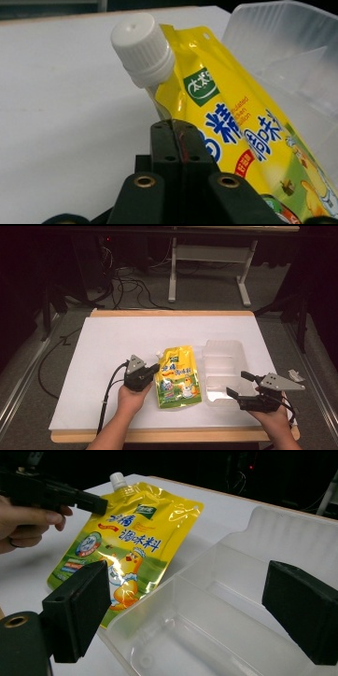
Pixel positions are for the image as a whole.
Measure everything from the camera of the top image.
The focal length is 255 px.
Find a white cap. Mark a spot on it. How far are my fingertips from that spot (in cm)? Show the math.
Where the fingertips would meet: at (168, 144), depth ≈ 11.4 cm
White cap: at (140, 47), depth ≈ 11.8 cm
Forward = object depth - fingertip depth = 11.8 - 11.4 = 0.4 cm
Right of the fingertips ≈ -1.2 cm
Down from the fingertips ≈ -4.5 cm
Straight-line distance = √(forward² + right² + down²) = √(0.4² + (-1.2)² + (-4.5)²) = 4.7 cm
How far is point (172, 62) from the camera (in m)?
0.14
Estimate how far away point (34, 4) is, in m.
1.45
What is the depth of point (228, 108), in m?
0.15
